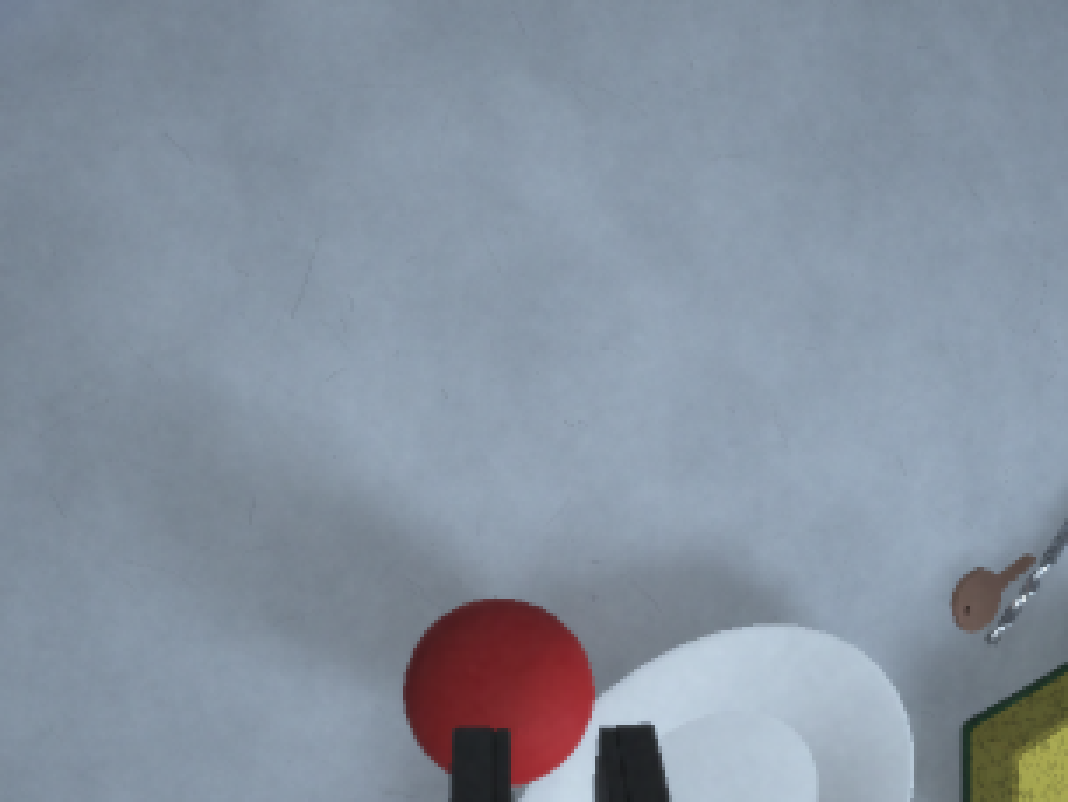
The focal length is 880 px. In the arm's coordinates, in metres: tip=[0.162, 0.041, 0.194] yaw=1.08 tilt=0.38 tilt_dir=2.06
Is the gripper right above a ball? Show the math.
Ball: at (502, 684)
Spot straight below the gripper: (431, 572)
Offset right in the picture: about 0.010 m
Offset up in the picture: about -0.017 m
Picture right, in the arm's axes = (cos(yaw), sin(yaw)) = (cos(1.08), sin(1.08)) = (0.471, 0.882)
Picture up, in the arm's axes = (-sin(yaw), cos(yaw)) = (-0.882, 0.471)
Move = offset right * picture right + offset up * picture up = 0.010 * (0.471, 0.882) + (-0.017) * (-0.882, 0.471) = (0.020, 0.001) m
Target = tip + move = (0.162, 0.041) + (0.020, 0.001) = (0.182, 0.042) m
Length of the move = sqrt(0.020^2 + 0.001^2) = 0.02002 m
Lined up (within 0.02 m)? 0.02002 >= 0.02, so no
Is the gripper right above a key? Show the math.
Key: at (985, 593)
Spot straight below the gripper: (431, 572)
Offset right in the picture: about 0.222 m
Offset up in the picture: about -0.025 m
Picture right, in the arm's axes = (cos(yaw), sin(yaw)) = (cos(1.08), sin(1.08)) = (0.471, 0.882)
Picture up, in the arm's axes = (-sin(yaw), cos(yaw)) = (-0.882, 0.471)
Move = offset right * picture right + offset up * picture up = 0.222 * (0.471, 0.882) + (-0.025) * (-0.882, 0.471) = (0.127, 0.184) m
Target = tip + move = (0.162, 0.041) + (0.127, 0.184) = (0.289, 0.225) m
Length of the move = sqrt(0.127^2 + 0.184^2) = 0.224 m
Lined up (within 0.02 m)? 0.224 >= 0.02, so no
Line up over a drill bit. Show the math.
Drill bit: at (1048, 558)
Spot straight below the gripper: (431, 572)
Offset right in the picture: about 0.260 m
Offset up in the picture: about -0.014 m
Picture right, in the arm's axes = (cos(yaw), sin(yaw)) = (cos(1.08), sin(1.08)) = (0.471, 0.882)
Picture up, in the arm's axes = (-sin(yaw), cos(yaw)) = (-0.882, 0.471)
Move = offset right * picture right + offset up * picture up = 0.260 * (0.471, 0.882) + (-0.014) * (-0.882, 0.471) = (0.135, 0.223) m
Target = tip + move = (0.162, 0.041) + (0.135, 0.223) = (0.297, 0.264) m
Length of the move = sqrt(0.135^2 + 0.223^2) = 0.261 m
Already lined up (within 0.02 m)? 0.261 >= 0.02, so no
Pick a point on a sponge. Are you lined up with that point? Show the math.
Sponge: at (1062, 754)
Spot straight below the gripper: (431, 572)
Offset right in the picture: about 0.252 m
Offset up in the picture: about -0.090 m
Picture right, in the arm's axes = (cos(yaw), sin(yaw)) = (cos(1.08), sin(1.08)) = (0.471, 0.882)
Picture up, in the arm's axes = (-sin(yaw), cos(yaw)) = (-0.882, 0.471)
Move = offset right * picture right + offset up * picture up = 0.252 * (0.471, 0.882) + (-0.090) * (-0.882, 0.471) = (0.198, 0.180) m
Target = tip + move = (0.162, 0.041) + (0.198, 0.180) = (0.360, 0.221) m
Length of the move = sqrt(0.198^2 + 0.180^2) = 0.268 m
Lined up (within 0.02 m)? 0.268 >= 0.02, so no
